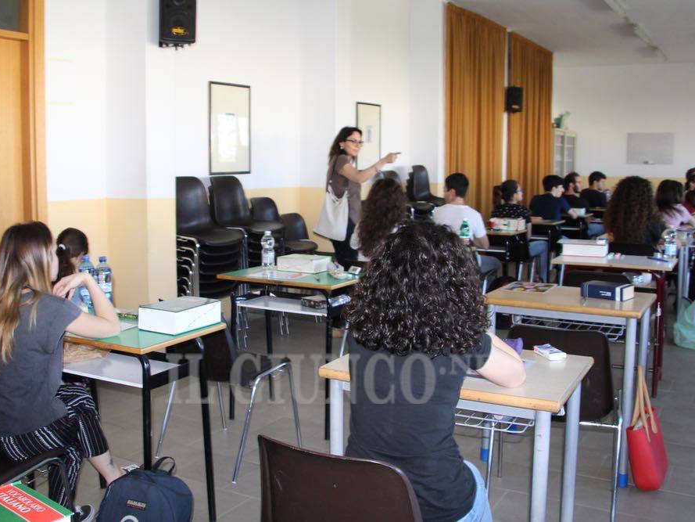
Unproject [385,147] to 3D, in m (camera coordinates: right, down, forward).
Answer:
(0.44, -1.31, 8.67)

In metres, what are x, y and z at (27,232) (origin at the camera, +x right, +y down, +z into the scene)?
(-0.98, -0.09, 2.29)

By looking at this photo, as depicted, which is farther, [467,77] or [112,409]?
[467,77]

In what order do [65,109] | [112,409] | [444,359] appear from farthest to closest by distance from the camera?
[65,109] > [112,409] > [444,359]

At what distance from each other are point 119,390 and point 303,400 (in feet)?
3.69

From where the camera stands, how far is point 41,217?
4.88 metres

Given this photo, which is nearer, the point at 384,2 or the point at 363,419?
the point at 363,419

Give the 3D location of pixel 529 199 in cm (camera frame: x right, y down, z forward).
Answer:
(295, -100, 1216)

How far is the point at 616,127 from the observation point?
13703 mm

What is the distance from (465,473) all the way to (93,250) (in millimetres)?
4097

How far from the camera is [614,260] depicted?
4630mm

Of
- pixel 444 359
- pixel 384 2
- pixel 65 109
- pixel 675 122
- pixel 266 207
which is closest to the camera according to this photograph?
pixel 444 359

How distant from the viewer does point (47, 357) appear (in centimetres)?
228

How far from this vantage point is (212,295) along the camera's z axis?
5.66 m

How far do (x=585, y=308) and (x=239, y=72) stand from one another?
14.2 feet

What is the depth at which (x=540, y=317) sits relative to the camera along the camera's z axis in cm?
331

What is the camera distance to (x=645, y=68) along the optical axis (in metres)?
13.5

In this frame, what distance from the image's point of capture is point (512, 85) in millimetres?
11317

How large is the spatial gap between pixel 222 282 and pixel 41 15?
2.21 m

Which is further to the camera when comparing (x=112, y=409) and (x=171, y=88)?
(x=171, y=88)

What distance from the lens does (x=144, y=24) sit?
5.02m

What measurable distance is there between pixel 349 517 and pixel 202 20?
17.7 ft

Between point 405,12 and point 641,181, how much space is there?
4.72 m
